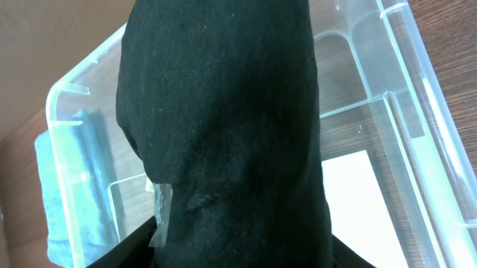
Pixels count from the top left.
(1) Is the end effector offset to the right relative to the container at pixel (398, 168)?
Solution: No
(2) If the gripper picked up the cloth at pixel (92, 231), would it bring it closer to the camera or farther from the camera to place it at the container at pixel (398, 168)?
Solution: Closer
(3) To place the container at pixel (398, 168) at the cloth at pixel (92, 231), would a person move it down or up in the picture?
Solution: Down
